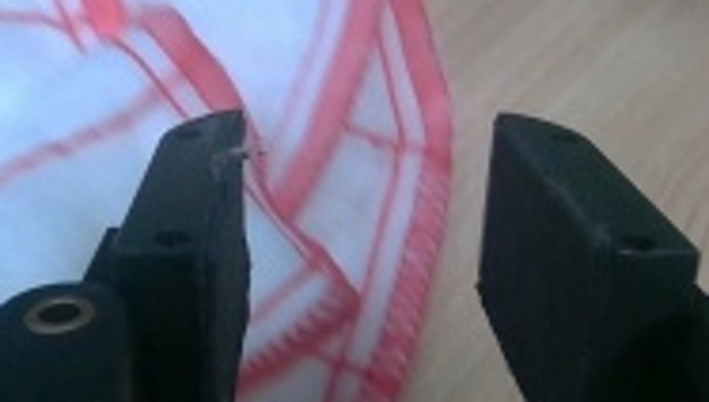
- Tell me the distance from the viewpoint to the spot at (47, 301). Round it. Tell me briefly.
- The depth is 3 inches.
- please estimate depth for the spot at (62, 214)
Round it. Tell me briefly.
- I'd estimate 5 inches.
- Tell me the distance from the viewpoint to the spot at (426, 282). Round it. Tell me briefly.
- 6 inches.
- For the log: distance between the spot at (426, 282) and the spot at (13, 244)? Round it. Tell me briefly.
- Best guess: 3 inches.
